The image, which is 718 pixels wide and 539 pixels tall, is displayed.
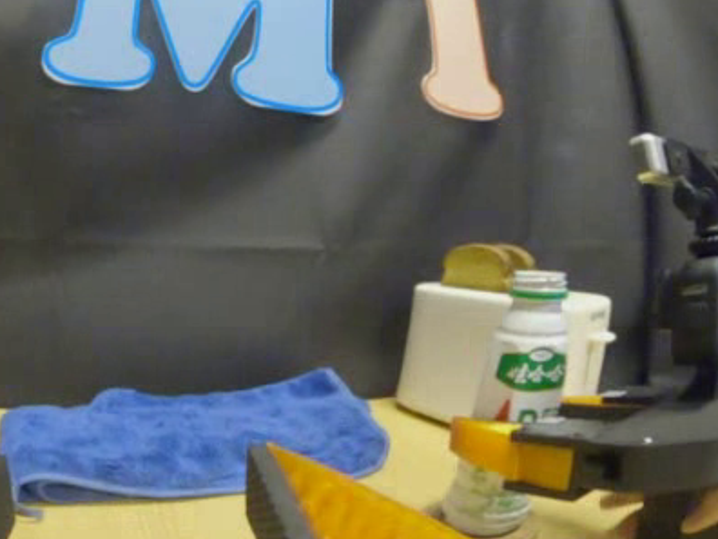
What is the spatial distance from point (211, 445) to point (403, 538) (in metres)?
0.390

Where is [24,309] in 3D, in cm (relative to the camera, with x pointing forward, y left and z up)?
(52.2, 33.3, -5.3)

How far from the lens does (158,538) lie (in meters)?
0.347

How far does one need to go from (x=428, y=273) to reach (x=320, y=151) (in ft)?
0.806

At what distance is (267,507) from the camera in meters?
0.127

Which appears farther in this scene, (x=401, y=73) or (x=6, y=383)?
(x=401, y=73)

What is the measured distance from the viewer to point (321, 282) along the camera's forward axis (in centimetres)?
70.8

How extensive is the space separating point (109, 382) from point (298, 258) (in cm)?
26.8

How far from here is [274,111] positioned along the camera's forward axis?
648mm

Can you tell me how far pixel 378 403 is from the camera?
2.390ft

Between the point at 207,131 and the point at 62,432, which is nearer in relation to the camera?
the point at 62,432

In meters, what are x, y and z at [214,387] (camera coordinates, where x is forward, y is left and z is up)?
(0.651, 0.159, -0.156)

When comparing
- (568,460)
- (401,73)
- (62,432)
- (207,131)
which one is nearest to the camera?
(568,460)

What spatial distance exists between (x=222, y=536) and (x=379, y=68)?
634 millimetres

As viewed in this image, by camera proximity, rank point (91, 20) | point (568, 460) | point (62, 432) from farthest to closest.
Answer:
1. point (91, 20)
2. point (62, 432)
3. point (568, 460)

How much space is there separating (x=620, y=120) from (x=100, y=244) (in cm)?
88.1

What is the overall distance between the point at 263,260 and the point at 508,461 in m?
0.416

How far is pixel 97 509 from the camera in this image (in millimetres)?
367

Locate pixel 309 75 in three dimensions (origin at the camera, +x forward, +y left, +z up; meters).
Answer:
(0.670, 0.050, 0.261)

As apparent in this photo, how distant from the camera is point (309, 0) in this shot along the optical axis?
0.660 metres

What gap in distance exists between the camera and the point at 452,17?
80.0 centimetres

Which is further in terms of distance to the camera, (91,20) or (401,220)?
(401,220)

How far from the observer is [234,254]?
0.641 m
